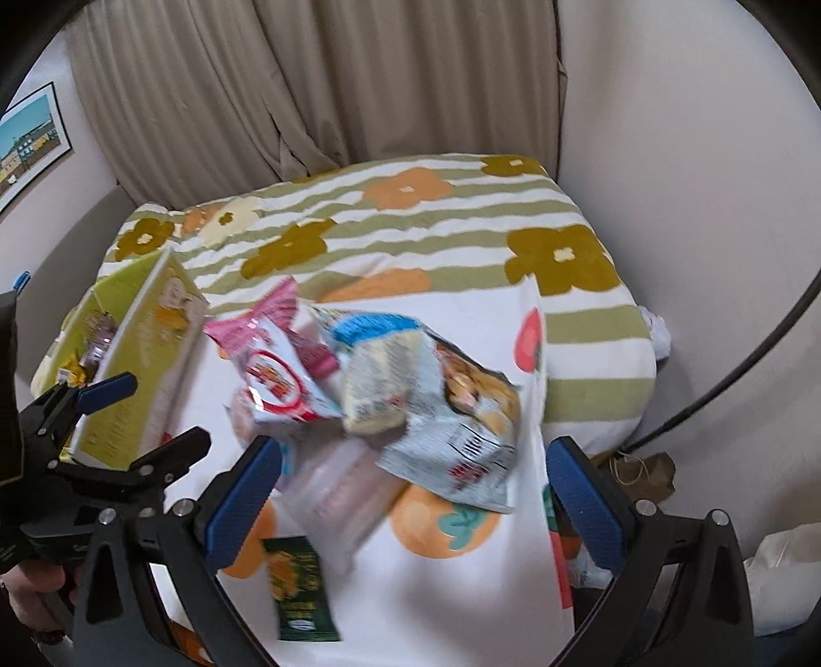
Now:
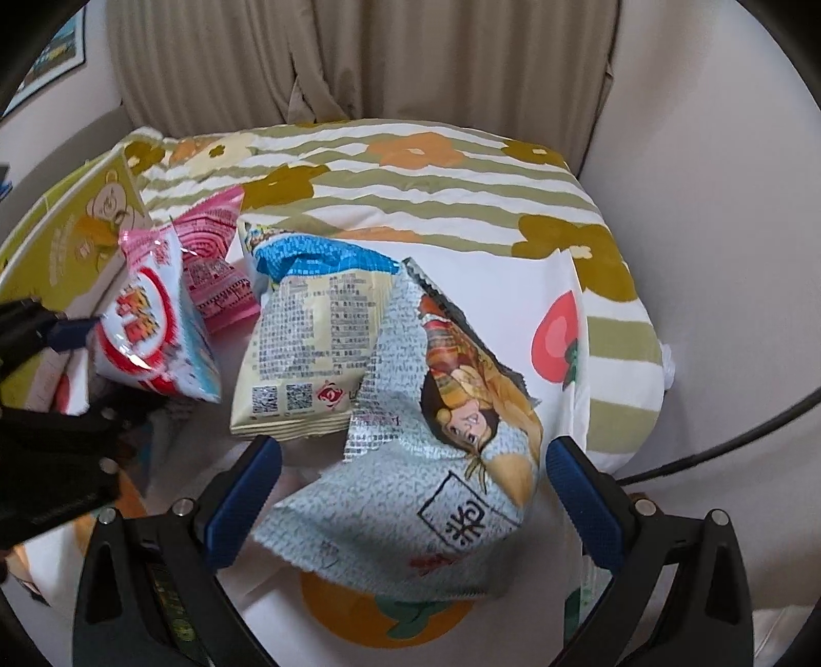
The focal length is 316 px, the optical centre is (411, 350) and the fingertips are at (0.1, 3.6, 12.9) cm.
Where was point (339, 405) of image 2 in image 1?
[401, 406]
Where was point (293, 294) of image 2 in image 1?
[365, 352]
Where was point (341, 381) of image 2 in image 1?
[400, 394]
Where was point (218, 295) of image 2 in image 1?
[305, 356]
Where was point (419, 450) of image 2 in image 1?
[446, 420]
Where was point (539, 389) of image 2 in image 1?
[519, 377]
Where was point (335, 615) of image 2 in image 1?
[415, 541]
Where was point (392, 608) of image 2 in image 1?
[449, 528]
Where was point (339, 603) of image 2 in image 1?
[415, 531]
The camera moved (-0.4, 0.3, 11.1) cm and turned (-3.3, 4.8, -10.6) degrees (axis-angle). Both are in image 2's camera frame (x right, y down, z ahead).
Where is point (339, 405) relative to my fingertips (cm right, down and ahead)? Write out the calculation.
In image 1: (401, 406)
Lens distortion: too large to triangulate
Depth by eye ≈ 12.9 cm
Right of the camera = (x − centre x) × depth / focal length = (339 − 411) × 12.9 / 316 = -2.9 cm
Down from the camera = (y − centre y) × depth / focal length = (405 − 350) × 12.9 / 316 = 2.2 cm
Offset = (right, down, depth) − fingertips = (-2.9, 2.2, 12.9) − (0.1, 3.6, 12.9) = (-3.0, -1.4, 0.0) cm
Would closing now pinch that exact spot? maybe
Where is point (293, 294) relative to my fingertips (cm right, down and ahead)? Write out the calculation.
In image 1: (365, 352)
Lens distortion: too large to triangulate
Depth by eye ≈ 12.5 cm
Right of the camera ≈ -5.0 cm
Down from the camera ≈ -2.4 cm
Offset = (right, down, depth) − fingertips = (-5.0, -2.4, 12.5) − (0.1, 3.6, 12.9) = (-5.1, -6.0, -0.4) cm
Would closing now pinch that exact spot? no
